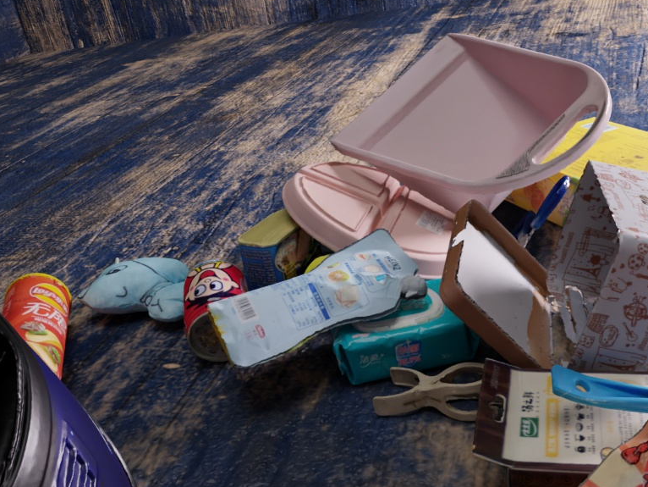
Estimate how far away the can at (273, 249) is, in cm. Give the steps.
Edge pixels: (248, 288), (315, 240)
Physical span: about 8.9 cm
Span in the image = sqrt((315 - 248)^2 + (288 - 240)^2) = 82 px
Focal length: about 780 px
Distance = focal length * physical span / span in the image = 780 * 8.9 / 82 = 84.7 cm
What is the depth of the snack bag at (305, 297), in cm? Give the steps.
Edge pixels: (222, 342), (411, 258)
Physical span: about 18.4 cm
Span in the image = sqrt((411 - 222)^2 + (342 - 258)^2) = 207 px
Distance = focal length * physical span / span in the image = 780 * 18.4 / 207 = 69.3 cm
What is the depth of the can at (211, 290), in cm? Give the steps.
Edge pixels: (223, 260), (198, 356)
Physical span: about 9.9 cm
Span in the image = sqrt((223 - 198)^2 + (356 - 260)^2) = 99 px
Distance = focal length * physical span / span in the image = 780 * 9.9 / 99 = 78.0 cm
